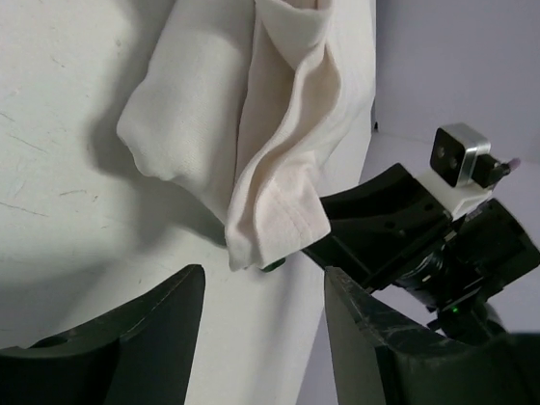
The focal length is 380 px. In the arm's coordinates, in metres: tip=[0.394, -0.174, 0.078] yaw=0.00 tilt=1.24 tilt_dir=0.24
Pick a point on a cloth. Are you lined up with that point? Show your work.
Cloth: at (304, 78)
Going straight down, the gripper lands at: (235, 267)
Error right in the picture ≈ 0.037 m
Error up in the picture ≈ 0.065 m
Picture right, in the arm's axes = (cos(yaw), sin(yaw)) = (cos(0.00), sin(0.00)) = (1.000, 0.000)
Picture up, in the arm's axes = (-sin(yaw), cos(yaw)) = (0.000, 1.000)
Move = error right * picture right + error up * picture up = 0.037 * (1.000, 0.000) + 0.065 * (0.000, 1.000) = (0.037, 0.065) m
Target = tip + move = (0.394, -0.174) + (0.037, 0.065) = (0.431, -0.109) m
Length of the move = sqrt(0.037^2 + 0.065^2) = 0.075 m
Lined up (within 0.02 m)? 0.075 >= 0.02, so no
